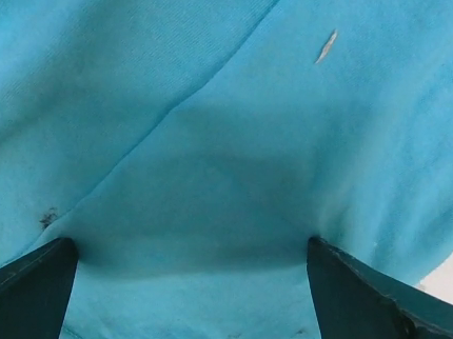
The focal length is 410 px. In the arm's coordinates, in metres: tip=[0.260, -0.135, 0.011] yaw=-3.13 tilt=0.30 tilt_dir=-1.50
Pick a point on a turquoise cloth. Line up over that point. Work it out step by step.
Turquoise cloth: at (111, 85)
Spot straight below the gripper: (189, 245)
Gap right in the picture ≈ -0.022 m
Gap up in the picture ≈ 0.058 m
Picture right, in the arm's axes = (cos(yaw), sin(yaw)) = (cos(-3.13), sin(-3.13)) = (-1.000, -0.012)
Picture up, in the arm's axes = (-sin(yaw), cos(yaw)) = (0.012, -1.000)
Move = gap right × picture right + gap up × picture up = -0.022 × (-1.000, -0.012) + 0.058 × (0.012, -1.000) = (0.023, -0.058) m
Goal = tip + move = (0.260, -0.135) + (0.023, -0.058) = (0.283, -0.193) m
Length of the move = √(0.023² + (-0.058)²) = 0.062 m
Lined up already (within 0.02 m)? 0.062 ≥ 0.02, so no
